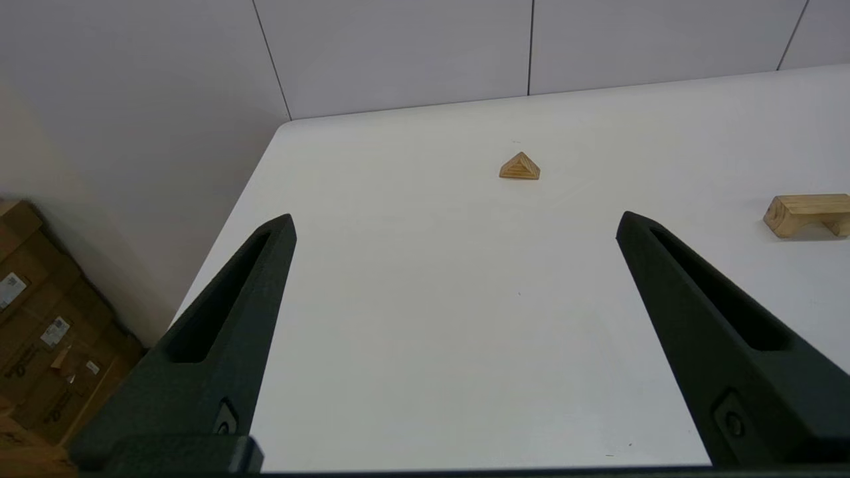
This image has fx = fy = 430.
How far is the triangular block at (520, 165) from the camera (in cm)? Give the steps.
Physical span: about 4.2 cm
Opposite edges: (502, 164), (537, 167)
Apparent span = sqrt((537 - 502)^2 + (167 - 164)^2) = 35 px
Depth = focal length * physical span / apparent span = 430 * 4.2 / 35 = 51.6 cm
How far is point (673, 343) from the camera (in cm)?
9.8
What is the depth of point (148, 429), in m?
0.062
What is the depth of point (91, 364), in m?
1.054
